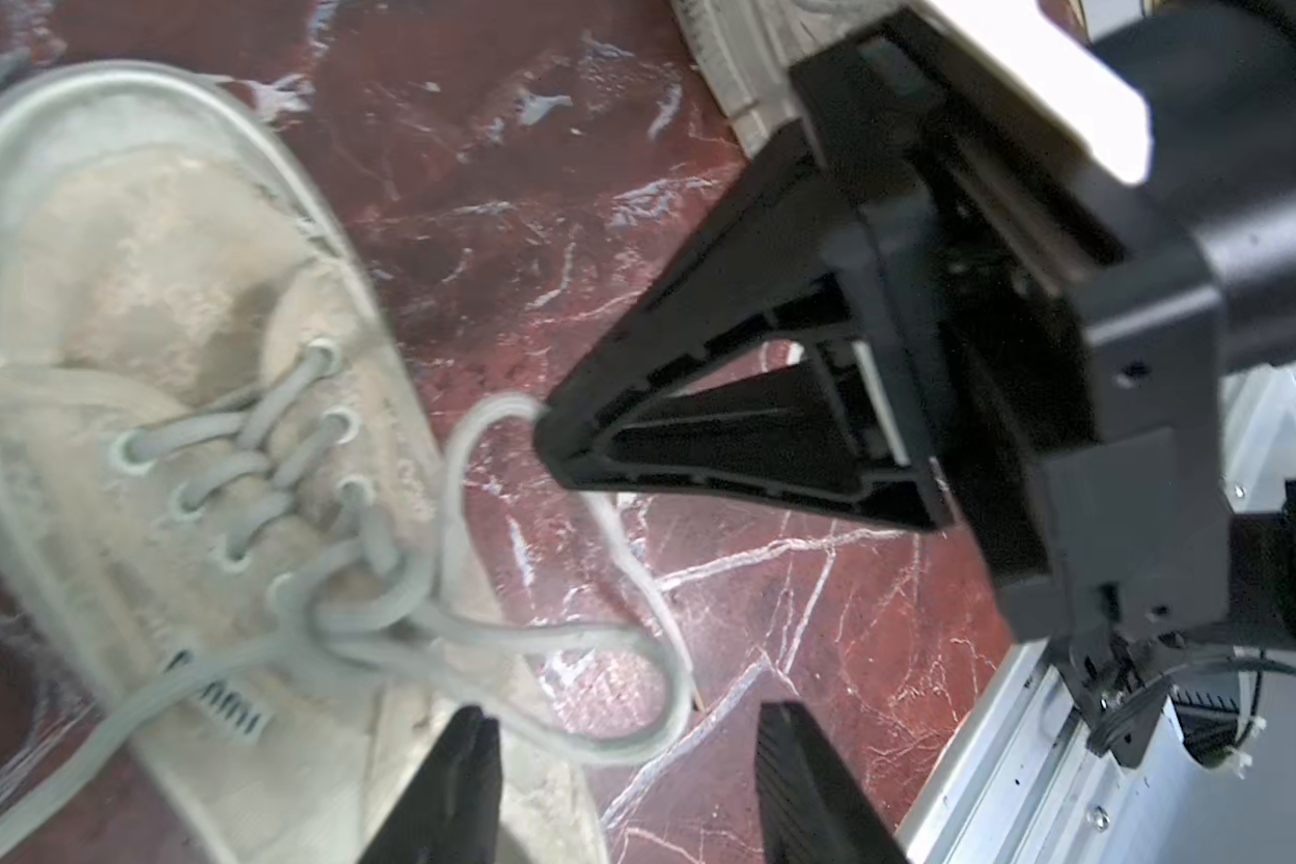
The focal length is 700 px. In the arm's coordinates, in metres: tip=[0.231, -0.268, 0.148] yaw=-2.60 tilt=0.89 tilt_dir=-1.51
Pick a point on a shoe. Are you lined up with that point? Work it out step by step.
Shoe: pixel (189, 453)
Where the gripper would land, going straight down: (473, 669)
Offset right in the image ≈ -0.059 m
Offset up in the image ≈ 0.042 m
Image right, in the arm's axes = (cos(yaw), sin(yaw)) = (cos(-2.60), sin(-2.60)) = (-0.857, -0.516)
Image up, in the arm's axes = (-sin(yaw), cos(yaw)) = (0.516, -0.857)
Move = offset right × image right + offset up × image up = -0.059 × (-0.857, -0.516) + 0.042 × (0.516, -0.857) = (0.072, -0.006) m
New position = tip + move = (0.231, -0.268) + (0.072, -0.006) = (0.303, -0.274) m
Distance to move = √(0.072² + (-0.006)²) = 0.072 m
Lined up (within 0.02 m)? 0.072 ≥ 0.02, so no
